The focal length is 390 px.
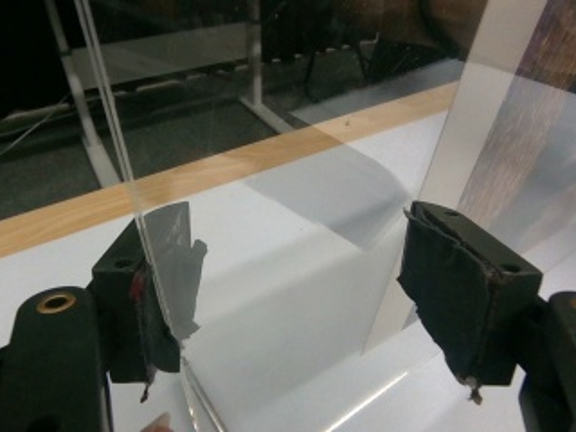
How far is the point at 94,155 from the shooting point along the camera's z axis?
150.4 centimetres

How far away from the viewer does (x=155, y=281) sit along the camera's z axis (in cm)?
7.7

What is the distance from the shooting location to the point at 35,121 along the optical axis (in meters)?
1.73

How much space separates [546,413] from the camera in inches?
2.52

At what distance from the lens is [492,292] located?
0.234ft

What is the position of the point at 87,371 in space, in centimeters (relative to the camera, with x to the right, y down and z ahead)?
(-2.8, 2.2, 5.2)

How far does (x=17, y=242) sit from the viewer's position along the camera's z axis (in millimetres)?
297

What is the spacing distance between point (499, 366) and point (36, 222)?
0.35 m

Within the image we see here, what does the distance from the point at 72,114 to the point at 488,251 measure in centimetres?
209.4

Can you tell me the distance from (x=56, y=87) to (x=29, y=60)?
0.15m

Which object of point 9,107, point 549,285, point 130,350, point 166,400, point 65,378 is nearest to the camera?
point 65,378

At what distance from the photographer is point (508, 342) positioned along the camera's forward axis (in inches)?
2.95

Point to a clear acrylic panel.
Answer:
[285,135]

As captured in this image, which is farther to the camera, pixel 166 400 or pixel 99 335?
pixel 166 400

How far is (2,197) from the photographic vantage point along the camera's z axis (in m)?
1.32

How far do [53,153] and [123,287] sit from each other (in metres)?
1.77

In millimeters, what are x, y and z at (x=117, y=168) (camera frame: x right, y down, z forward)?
(-651, -182, 1450)

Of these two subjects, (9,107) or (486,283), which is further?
(9,107)
